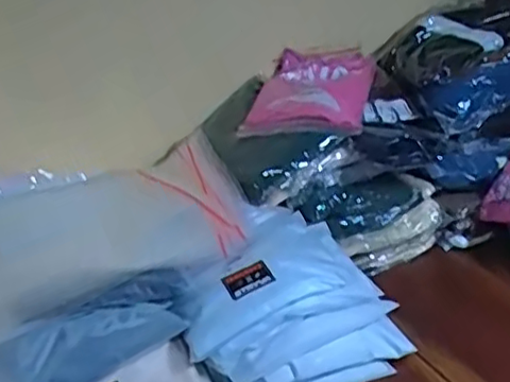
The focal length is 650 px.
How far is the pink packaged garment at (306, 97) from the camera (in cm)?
111.7
